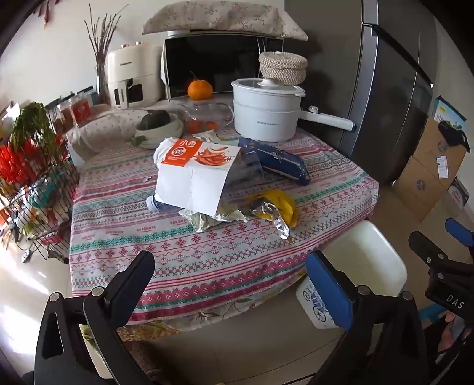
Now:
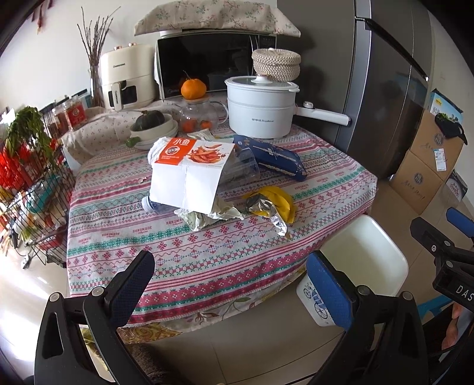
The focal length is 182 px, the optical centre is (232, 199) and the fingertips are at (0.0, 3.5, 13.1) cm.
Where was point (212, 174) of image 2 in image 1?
[218, 176]
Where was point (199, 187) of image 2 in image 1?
[204, 188]
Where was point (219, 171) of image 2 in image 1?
[224, 173]
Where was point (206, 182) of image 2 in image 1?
[212, 184]
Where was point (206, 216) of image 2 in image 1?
[210, 218]
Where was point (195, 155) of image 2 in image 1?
[201, 157]
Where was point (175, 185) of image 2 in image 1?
[180, 186]
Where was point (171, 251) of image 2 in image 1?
[174, 251]
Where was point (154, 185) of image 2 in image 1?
[160, 185]
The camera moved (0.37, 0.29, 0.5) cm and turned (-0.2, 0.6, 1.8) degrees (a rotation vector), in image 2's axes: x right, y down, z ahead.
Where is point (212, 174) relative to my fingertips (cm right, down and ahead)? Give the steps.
Match in image 1: (218, 176)
Lens distortion: small
With the camera's turn undone = (218, 176) rotated by (0.2, -0.6, -1.8) degrees = (215, 176)
Parallax in x = 215 - 212 = 3 px, too small to triangulate
Depth ≈ 25.7 cm
Right of the camera ≈ -2.7 cm
Down from the camera ≈ -3.7 cm
From the fingertips = (right, down, depth) - fingertips = (-2.7, -3.7, 25.7) - (0.0, 3.5, 13.1) = (-2.7, -7.2, 12.6) cm
Between the fingers? no
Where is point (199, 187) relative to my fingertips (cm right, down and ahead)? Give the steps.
Match in image 1: (204, 188)
Lens distortion: small
With the camera's turn undone = (204, 188) rotated by (0.2, -0.6, -1.8) degrees = (202, 188)
Parallax in x = 202 - 199 = 3 px, too small to triangulate
Depth ≈ 26.0 cm
Right of the camera ≈ -4.7 cm
Down from the camera ≈ -1.9 cm
From the fingertips = (right, down, depth) - fingertips = (-4.7, -1.9, 26.0) - (0.0, 3.5, 13.1) = (-4.7, -5.4, 12.9) cm
Between the fingers? no
